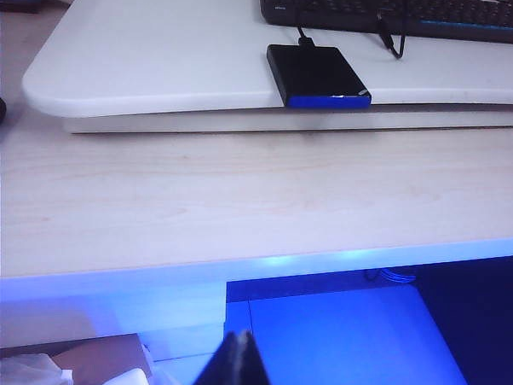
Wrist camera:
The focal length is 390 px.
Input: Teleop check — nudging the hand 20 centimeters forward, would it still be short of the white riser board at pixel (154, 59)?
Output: Yep.
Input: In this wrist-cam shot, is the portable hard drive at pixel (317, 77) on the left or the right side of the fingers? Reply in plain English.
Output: Compared with the jaws, the portable hard drive at pixel (317, 77) is off to the right.
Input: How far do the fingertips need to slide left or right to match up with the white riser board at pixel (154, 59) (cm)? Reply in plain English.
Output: Taken left-right from the claw, the white riser board at pixel (154, 59) is located 11.9 centimeters to the left.
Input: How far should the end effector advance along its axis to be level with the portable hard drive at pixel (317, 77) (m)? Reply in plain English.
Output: To be level with the portable hard drive at pixel (317, 77), the gripper must still advance 0.310 meters.
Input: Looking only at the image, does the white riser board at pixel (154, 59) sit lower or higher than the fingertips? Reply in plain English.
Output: In the image, the white riser board at pixel (154, 59) appears higher than the fingertips.
